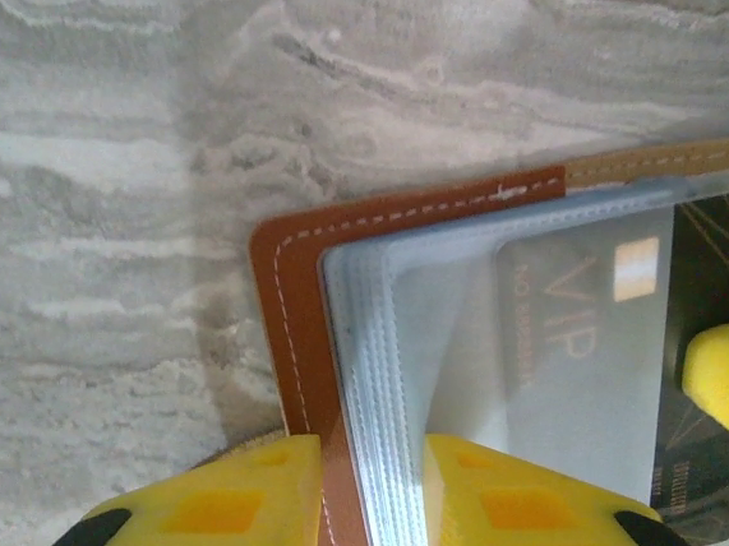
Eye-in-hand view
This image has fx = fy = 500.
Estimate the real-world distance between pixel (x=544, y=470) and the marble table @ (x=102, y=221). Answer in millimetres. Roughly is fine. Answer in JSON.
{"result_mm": 76}
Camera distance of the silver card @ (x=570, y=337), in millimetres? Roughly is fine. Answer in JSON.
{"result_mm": 91}
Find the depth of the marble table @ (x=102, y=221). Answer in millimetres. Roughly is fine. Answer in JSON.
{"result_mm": 77}
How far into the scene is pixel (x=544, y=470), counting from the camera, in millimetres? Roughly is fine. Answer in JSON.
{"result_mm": 73}
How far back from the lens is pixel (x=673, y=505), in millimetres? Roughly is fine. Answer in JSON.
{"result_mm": 112}
